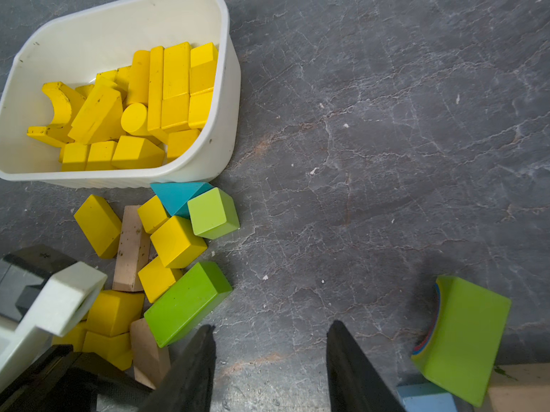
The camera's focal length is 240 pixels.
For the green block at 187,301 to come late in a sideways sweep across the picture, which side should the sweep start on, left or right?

Right

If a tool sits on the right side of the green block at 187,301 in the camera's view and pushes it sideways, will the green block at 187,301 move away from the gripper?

Yes

